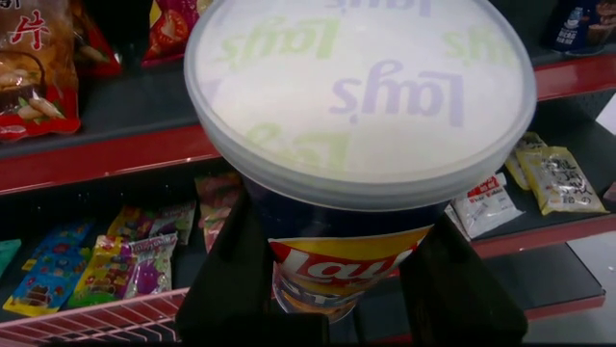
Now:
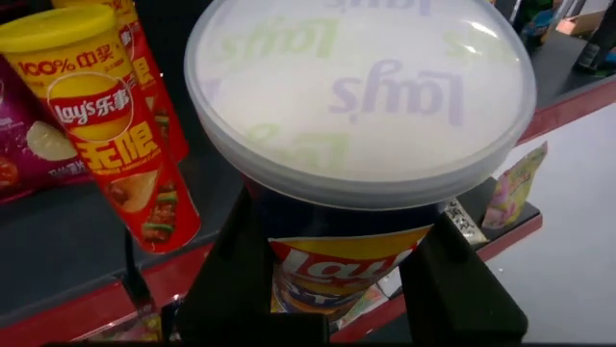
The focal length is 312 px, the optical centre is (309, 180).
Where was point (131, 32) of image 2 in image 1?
out of view
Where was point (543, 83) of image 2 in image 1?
out of view
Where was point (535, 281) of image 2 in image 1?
out of view
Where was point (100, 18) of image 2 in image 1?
out of view
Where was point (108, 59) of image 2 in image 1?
out of view
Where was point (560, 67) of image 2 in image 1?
out of view
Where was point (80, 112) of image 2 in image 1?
out of view
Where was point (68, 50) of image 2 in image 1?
out of view
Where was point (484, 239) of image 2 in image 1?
[603, 209]
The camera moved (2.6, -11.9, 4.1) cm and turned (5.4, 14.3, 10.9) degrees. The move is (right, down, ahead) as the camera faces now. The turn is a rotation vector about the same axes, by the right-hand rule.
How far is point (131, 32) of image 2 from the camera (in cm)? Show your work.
Match in image 1: out of view, so can't triangulate
Estimated depth ≈ 30.8 cm
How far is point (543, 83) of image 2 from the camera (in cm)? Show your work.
Match in image 1: out of view, so can't triangulate
Estimated depth ≈ 50.3 cm
